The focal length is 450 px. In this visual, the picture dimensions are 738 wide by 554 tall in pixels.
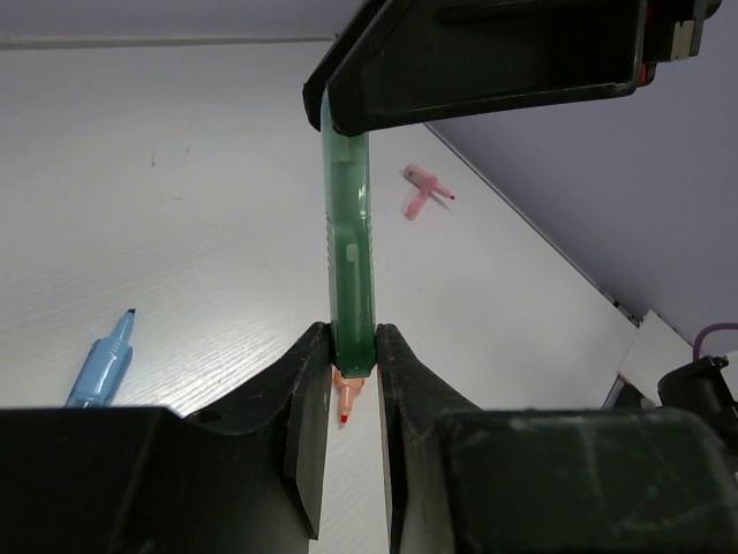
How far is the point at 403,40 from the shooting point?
10.4 centimetres

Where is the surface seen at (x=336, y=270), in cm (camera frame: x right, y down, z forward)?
(-1.0, -0.4, 12.6)

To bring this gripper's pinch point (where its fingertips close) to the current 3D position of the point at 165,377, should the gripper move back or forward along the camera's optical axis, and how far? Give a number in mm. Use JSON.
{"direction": "forward", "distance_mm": 184}

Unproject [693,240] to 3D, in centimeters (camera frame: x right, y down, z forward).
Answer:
(44.8, -6.0, 62.2)

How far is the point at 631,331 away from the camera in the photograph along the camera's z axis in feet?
2.10

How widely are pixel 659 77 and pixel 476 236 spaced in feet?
1.01

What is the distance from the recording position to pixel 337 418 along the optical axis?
0.347 ft

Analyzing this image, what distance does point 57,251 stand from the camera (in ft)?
1.16

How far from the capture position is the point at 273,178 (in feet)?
1.68

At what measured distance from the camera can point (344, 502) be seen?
334 mm

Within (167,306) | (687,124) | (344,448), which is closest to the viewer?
(344,448)

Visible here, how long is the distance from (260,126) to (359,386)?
352 millimetres

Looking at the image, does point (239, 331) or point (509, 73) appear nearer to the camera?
point (509, 73)

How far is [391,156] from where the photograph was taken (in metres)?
0.64

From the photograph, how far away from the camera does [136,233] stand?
39.4 cm

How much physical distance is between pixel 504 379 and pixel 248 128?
0.42 metres

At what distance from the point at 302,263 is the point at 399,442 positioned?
43.0cm

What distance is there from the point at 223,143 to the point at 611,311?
573 mm

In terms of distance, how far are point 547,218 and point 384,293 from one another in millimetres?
397

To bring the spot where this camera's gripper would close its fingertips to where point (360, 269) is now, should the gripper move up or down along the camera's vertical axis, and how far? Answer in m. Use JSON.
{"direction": "up", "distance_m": 0.020}

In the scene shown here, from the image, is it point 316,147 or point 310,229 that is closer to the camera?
point 310,229

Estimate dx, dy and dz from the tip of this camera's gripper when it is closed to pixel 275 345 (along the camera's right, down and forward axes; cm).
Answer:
(-7.8, 3.7, 23.8)

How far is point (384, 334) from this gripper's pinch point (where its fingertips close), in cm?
2.3

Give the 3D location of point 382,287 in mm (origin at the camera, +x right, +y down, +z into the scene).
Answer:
(11, 5, 483)

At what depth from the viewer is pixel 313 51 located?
2.397 ft

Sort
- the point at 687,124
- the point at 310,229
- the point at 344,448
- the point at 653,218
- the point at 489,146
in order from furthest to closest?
the point at 489,146 > the point at 653,218 > the point at 687,124 > the point at 310,229 > the point at 344,448

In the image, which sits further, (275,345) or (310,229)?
(310,229)
